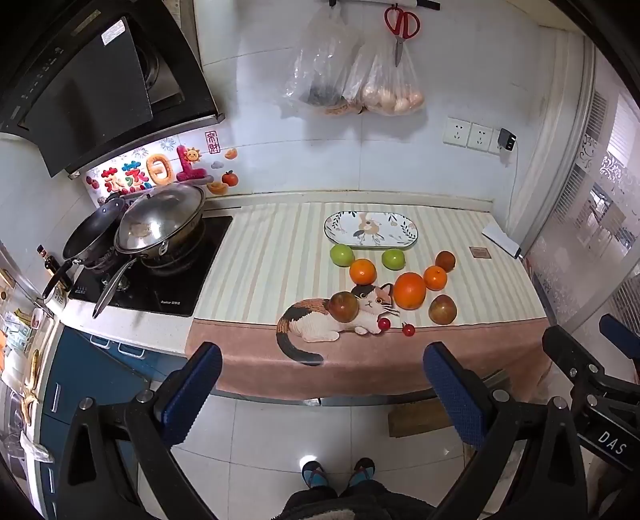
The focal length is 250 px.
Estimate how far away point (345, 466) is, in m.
0.893
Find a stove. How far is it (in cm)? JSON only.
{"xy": [170, 289], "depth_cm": 60.5}
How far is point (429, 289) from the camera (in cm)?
58.4
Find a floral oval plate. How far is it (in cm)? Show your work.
Location: (350, 228)
Opposite edges: (324, 227), (417, 232)
Size in the image = √((417 - 324)² + (232 - 227)²) = 93 px
Real size ≈ 28.3 cm
Depth = focal length × real size / size in the image = 250 × 28.3 / 93 = 76.1 cm
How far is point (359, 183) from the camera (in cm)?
79.0
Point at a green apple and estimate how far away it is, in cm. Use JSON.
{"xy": [392, 257], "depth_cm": 60.8}
